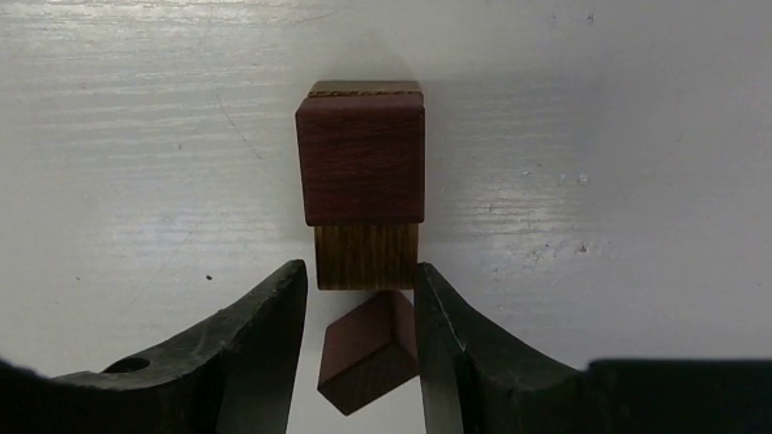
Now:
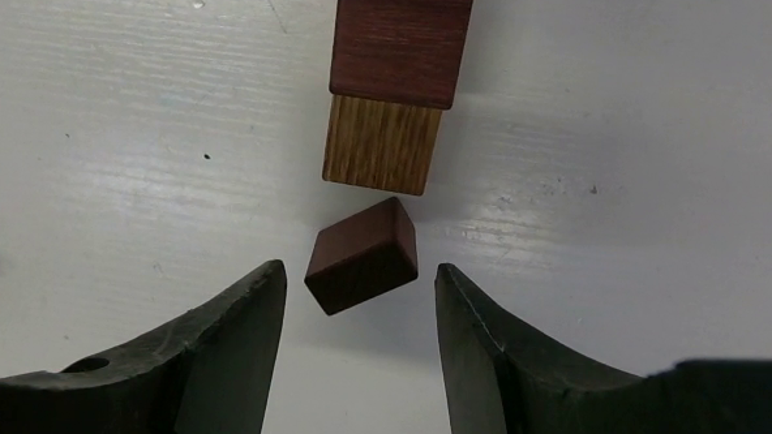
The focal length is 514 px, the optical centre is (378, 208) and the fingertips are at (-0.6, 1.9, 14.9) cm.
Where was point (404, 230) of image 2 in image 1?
[404, 322]
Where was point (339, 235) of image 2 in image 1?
[345, 338]
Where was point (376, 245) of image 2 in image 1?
[379, 348]
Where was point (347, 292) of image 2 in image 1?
[359, 393]
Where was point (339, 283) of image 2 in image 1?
[351, 385]
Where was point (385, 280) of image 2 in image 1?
[391, 379]
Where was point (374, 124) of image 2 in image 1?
[358, 236]
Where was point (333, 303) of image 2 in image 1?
[347, 403]
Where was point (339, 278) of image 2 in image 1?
[350, 379]
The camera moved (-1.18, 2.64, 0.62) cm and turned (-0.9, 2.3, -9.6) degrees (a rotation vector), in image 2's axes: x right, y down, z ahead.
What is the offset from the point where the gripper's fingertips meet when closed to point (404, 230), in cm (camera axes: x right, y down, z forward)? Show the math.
In image 1: (404, 322)
Lens distortion: small
Without the rotation = (404, 322) rotated by (0.9, -2.3, 9.6) degrees = (365, 315)
Disparity in y = 315 − 230 = 85 px
Pixels from centre = 315 − 208 = 107 px
Depth = (focal length × move down − pixels from centre × move ahead) ÷ disparity = (514 × 2.64 − 107 × 0.62) ÷ 85 = (1356.96 − 66.34) ÷ 85 = 1290.62 ÷ 85 = 15.2 cm
Right of the camera = (x − centre x) × depth ÷ focal length = (404 − 378) × 15.2 ÷ 514 = 0.8 cm
Down from the camera = (y − centre y) × depth ÷ focal length = (230 − 208) × 15.2 ÷ 514 = 0.7 cm
From the fingertips = (right, down, depth) − fingertips = (0.8, 0.7, 15.2) − (-0.6, 1.9, 14.9) = (1.4, -1.2, 0.3) cm
Is that point where the fingertips would close? maybe
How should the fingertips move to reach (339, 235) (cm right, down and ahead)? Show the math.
In image 1: (345, 338)
Lens distortion: small
Without the rotation = (345, 338) rotated by (0.9, -2.3, 9.6) degrees = (304, 321)
Disparity in y = 321 − 235 = 86 px
Pixels from centre = 321 − 208 = 113 px
Depth = (focal length × move down − pixels from centre × move ahead) ÷ disparity = (514 × 2.64 − 113 × 0.62) ÷ 86 = (1356.96 − 70.06) ÷ 86 = 1286.9 ÷ 86 = 15.0 cm
Right of the camera = (x − centre x) × depth ÷ focal length = (339 − 378) × 15.0 ÷ 514 = -1.1 cm
Down from the camera = (y − centre y) × depth ÷ focal length = (235 − 208) × 15.0 ÷ 514 = 0.8 cm
From the fingertips = (right, down, depth) − fingertips = (-1.1, 0.8, 15.0) − (-0.6, 1.9, 14.9) = (-0.5, -1.1, 0.1) cm
Is that point where the fingertips would close? maybe
